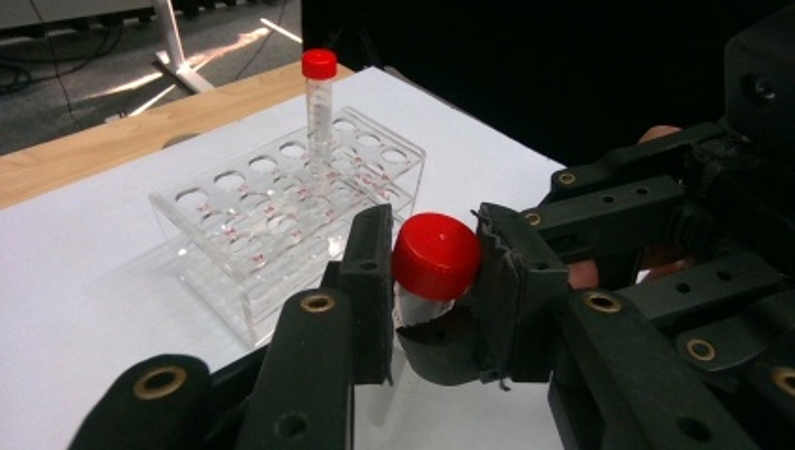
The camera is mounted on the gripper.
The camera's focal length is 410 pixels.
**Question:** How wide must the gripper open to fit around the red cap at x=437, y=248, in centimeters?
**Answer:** 2

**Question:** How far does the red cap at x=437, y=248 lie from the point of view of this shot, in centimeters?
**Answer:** 9

